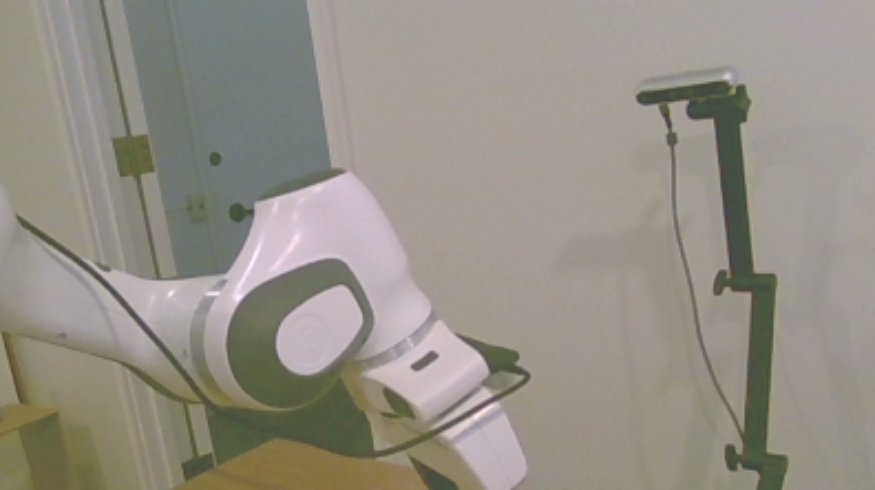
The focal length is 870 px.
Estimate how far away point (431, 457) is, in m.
0.679
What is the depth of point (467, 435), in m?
0.597
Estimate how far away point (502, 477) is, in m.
0.609
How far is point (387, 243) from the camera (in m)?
0.610
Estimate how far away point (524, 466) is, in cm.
61.7
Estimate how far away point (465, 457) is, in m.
0.598
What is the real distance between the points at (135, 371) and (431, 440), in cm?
22.4
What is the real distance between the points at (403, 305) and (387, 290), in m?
0.019
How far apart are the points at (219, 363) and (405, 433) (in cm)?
20.2
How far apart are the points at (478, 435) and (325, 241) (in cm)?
16.9
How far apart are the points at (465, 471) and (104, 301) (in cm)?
27.9
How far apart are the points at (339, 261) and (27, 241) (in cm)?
19.3
